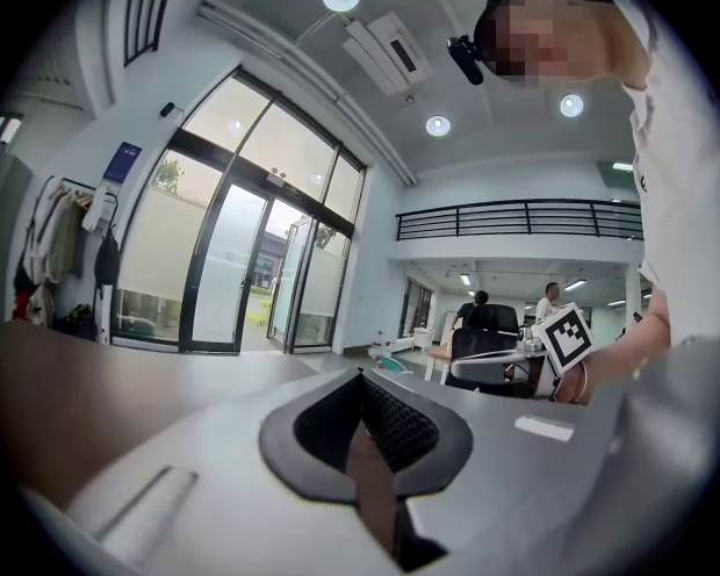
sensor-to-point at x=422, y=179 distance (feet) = 13.9
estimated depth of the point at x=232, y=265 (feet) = 6.7
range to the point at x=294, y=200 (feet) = 8.4
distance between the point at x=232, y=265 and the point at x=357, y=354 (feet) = 9.0
